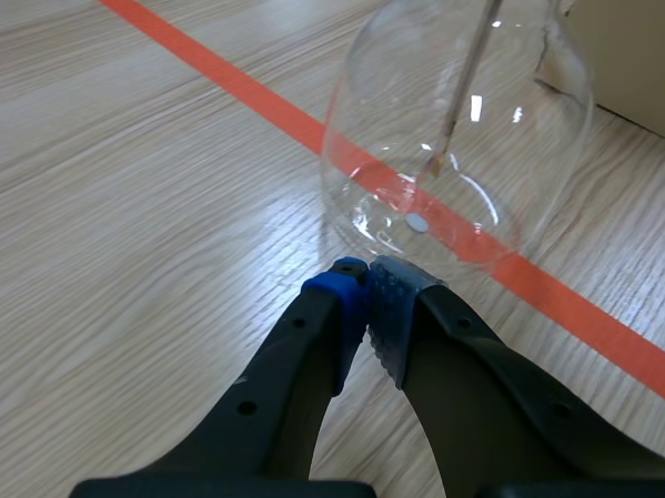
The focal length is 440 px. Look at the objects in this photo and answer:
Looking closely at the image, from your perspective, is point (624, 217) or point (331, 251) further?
point (624, 217)

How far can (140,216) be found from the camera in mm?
195

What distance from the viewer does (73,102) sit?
24.0cm

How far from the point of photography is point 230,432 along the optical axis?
74mm

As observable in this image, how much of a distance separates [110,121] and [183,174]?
0.06 metres

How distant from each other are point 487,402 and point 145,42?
0.966 feet

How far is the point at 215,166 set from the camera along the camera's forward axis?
0.22m

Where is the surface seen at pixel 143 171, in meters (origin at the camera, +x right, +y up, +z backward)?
(-0.091, 0.038, -0.212)

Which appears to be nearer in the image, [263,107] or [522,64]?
[263,107]

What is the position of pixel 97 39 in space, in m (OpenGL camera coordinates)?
(-0.150, 0.134, -0.280)

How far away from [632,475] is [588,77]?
0.27 metres

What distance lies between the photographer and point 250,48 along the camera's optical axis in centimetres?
28.3

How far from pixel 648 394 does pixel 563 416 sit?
11.1 cm

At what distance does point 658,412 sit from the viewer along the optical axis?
0.15 m

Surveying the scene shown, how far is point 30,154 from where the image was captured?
0.21 metres

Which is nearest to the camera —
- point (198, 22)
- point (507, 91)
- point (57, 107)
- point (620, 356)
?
point (620, 356)

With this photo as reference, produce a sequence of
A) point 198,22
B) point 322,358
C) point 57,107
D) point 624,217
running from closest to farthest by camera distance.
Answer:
point 322,358, point 624,217, point 57,107, point 198,22

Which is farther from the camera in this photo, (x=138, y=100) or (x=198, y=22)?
(x=198, y=22)

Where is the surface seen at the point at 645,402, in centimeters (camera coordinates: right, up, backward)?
(11.5, -5.6, -15.7)

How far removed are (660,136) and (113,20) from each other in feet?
1.16

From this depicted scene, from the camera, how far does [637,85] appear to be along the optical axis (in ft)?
0.81

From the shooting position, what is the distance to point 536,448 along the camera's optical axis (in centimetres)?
7.4

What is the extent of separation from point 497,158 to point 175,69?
19.5 cm
